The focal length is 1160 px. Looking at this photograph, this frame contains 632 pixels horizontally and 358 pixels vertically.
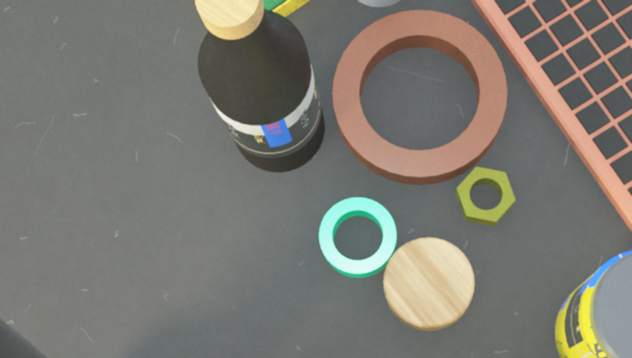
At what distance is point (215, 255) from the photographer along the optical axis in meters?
0.746

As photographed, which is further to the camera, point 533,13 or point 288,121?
point 533,13

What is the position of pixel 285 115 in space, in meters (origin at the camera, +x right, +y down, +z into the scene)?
(-0.017, -0.035, 0.640)

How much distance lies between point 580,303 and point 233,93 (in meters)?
0.214

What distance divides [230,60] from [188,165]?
0.191 m

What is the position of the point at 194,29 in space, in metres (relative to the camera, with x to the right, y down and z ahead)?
(-0.082, -0.100, 0.781)

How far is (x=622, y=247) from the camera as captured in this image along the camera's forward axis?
728 millimetres

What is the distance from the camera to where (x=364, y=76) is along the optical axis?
29.66 inches

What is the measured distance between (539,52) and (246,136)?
0.204 m

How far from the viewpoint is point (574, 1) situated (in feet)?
2.454

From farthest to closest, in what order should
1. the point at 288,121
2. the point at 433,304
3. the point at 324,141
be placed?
the point at 324,141 → the point at 433,304 → the point at 288,121

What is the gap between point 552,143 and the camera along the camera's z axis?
0.746 meters

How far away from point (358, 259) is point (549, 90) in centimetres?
16.2

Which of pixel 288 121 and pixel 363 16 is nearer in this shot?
pixel 288 121

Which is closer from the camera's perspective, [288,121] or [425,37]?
[288,121]

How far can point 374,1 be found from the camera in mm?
766

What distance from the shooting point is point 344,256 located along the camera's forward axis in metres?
0.740

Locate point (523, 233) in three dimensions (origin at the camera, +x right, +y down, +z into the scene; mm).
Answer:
(131, 34, 735)

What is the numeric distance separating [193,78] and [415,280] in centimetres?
20.1

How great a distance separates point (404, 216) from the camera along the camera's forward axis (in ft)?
2.437

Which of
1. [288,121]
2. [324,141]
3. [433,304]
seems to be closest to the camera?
[288,121]

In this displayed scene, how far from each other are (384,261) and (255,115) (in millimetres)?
147

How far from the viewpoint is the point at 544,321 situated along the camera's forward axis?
72.2 cm
